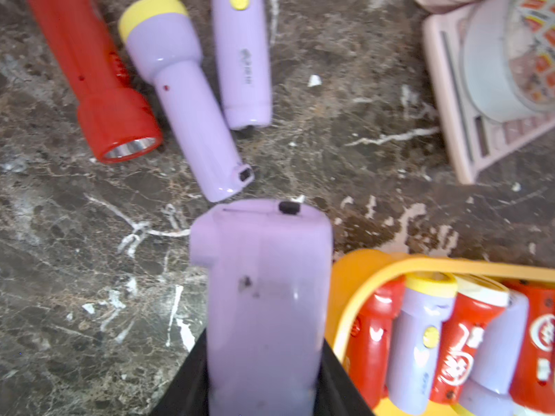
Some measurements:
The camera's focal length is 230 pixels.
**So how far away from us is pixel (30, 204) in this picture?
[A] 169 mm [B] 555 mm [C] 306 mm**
A

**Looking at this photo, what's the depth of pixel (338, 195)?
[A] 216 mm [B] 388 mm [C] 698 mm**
A

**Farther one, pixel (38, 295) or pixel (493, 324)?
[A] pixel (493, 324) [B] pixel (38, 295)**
A

